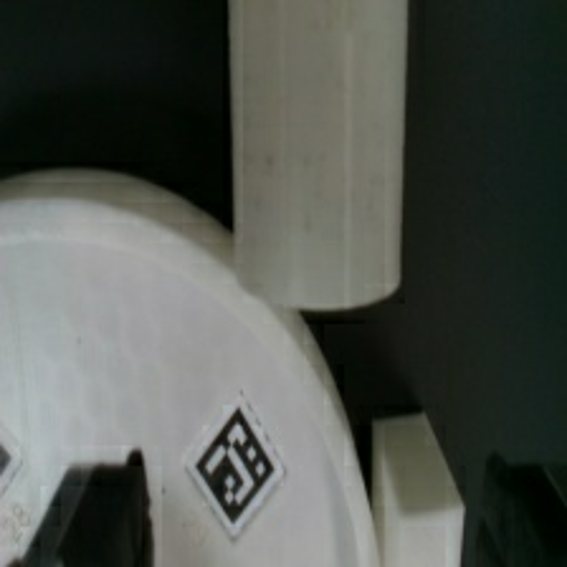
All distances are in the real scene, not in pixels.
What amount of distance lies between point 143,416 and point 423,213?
101 mm

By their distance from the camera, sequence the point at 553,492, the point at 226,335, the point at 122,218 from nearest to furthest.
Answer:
the point at 553,492 → the point at 122,218 → the point at 226,335

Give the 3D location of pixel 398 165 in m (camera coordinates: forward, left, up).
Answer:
(0.089, -0.025, 0.014)

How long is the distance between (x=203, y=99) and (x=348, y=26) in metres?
0.055

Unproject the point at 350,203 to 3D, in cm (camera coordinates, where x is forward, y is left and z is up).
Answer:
(8.2, -1.3, 0.9)

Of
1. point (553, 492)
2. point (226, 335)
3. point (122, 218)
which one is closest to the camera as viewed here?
point (553, 492)

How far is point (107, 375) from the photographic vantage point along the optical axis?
128 mm

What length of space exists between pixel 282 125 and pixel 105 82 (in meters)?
0.063

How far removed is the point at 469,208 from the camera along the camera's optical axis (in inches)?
5.33

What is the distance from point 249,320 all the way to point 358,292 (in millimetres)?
40

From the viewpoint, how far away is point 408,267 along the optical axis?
137 mm

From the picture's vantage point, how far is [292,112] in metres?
0.080

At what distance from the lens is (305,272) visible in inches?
3.29

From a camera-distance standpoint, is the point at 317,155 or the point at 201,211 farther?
the point at 201,211

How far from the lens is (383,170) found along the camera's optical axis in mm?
84

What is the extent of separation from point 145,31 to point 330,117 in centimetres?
6.3

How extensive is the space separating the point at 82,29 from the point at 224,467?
88 millimetres

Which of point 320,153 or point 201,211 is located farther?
point 201,211

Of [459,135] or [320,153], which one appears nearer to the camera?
[320,153]

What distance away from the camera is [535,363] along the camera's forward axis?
15.1 centimetres

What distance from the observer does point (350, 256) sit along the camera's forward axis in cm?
8.3

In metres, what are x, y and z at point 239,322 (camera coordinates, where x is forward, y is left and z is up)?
(0.129, 0.016, -0.008)

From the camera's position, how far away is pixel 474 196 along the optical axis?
0.135 metres
